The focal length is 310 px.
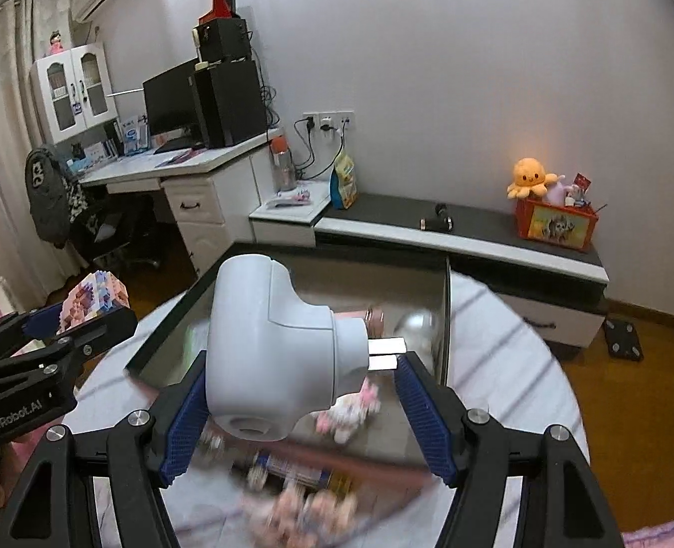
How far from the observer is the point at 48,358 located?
0.279ft

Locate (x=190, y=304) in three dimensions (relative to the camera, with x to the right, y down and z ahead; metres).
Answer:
(-0.169, 0.036, 0.327)

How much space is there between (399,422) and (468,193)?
1.212 m

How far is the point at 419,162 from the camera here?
1.242 m

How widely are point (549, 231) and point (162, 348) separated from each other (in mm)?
1225

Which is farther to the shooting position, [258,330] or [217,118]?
[217,118]

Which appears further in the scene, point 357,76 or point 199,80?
point 357,76

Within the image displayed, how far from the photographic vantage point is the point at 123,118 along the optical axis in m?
1.703

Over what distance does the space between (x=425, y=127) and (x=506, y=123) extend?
347 millimetres

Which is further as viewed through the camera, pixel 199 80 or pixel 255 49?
pixel 255 49

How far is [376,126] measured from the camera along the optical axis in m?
1.220

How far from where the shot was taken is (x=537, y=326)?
1004 millimetres

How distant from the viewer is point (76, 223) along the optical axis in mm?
1239

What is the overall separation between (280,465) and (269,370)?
16.7cm

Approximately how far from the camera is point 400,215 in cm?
120.6

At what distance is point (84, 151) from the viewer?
1611 millimetres

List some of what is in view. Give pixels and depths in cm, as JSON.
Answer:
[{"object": "white plug adapter", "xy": [276, 350], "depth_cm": 9.2}]

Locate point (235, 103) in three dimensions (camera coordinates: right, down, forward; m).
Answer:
(-0.408, -0.721, 1.106)
